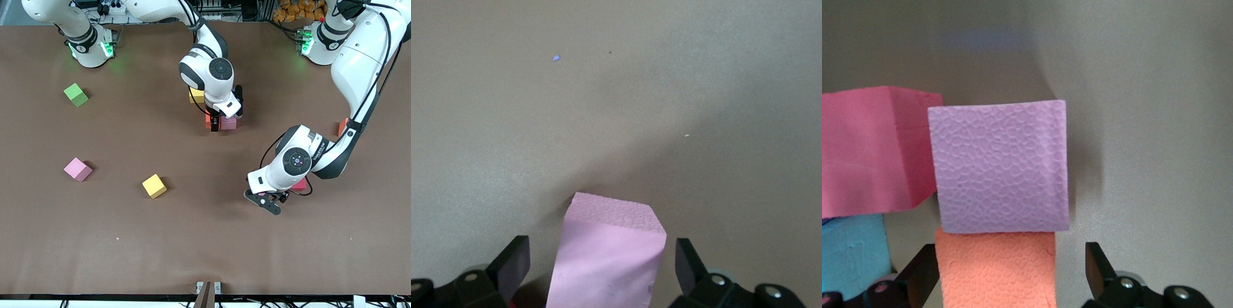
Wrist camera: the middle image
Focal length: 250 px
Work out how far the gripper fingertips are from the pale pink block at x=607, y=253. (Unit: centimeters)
2.9cm from the fingertips.
